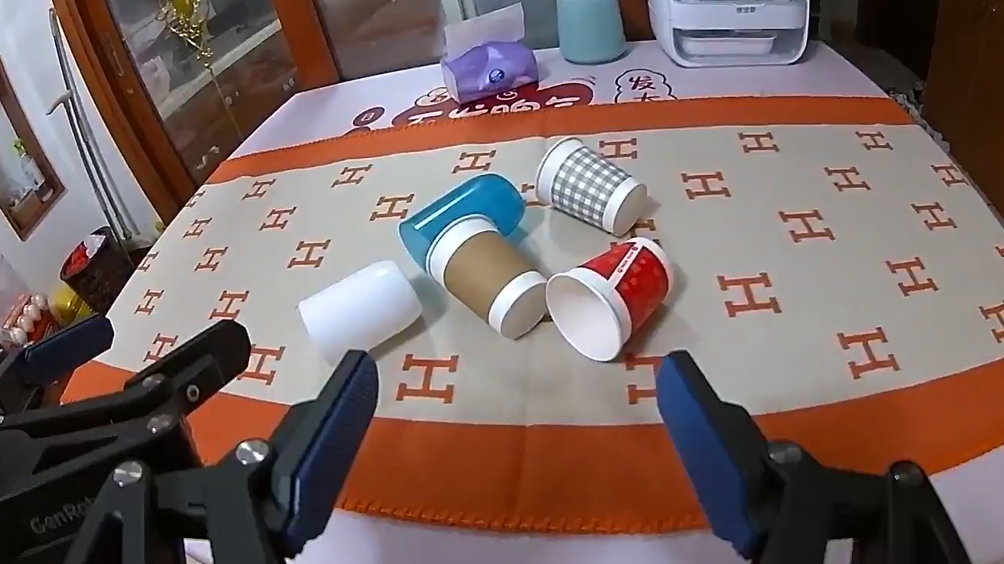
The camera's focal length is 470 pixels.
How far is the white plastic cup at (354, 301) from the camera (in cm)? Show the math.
Real size ≈ 6.0 cm
Endpoints: (342, 278), (378, 344)
Apparent size = √((378 − 342)² + (344 − 278)²) = 75 px
Depth = focal length × real size ÷ apparent size = 470 × 6.0 ÷ 75 = 37.6 cm
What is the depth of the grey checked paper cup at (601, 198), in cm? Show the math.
Real size ≈ 10.3 cm
Endpoints: (542, 158), (635, 222)
Apparent size = √((635 − 542)² + (222 − 158)²) = 113 px
Depth = focal length × real size ÷ apparent size = 470 × 10.3 ÷ 113 = 42.8 cm
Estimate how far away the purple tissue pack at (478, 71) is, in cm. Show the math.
Real size ≈ 14.6 cm
Endpoints: (444, 82), (534, 54)
Apparent size = √((534 − 444)² + (82 − 54)²) = 94 px
Depth = focal length × real size ÷ apparent size = 470 × 14.6 ÷ 94 = 73.0 cm
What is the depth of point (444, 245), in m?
0.360
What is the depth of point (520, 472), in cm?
27.8
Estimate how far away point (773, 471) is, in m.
0.070
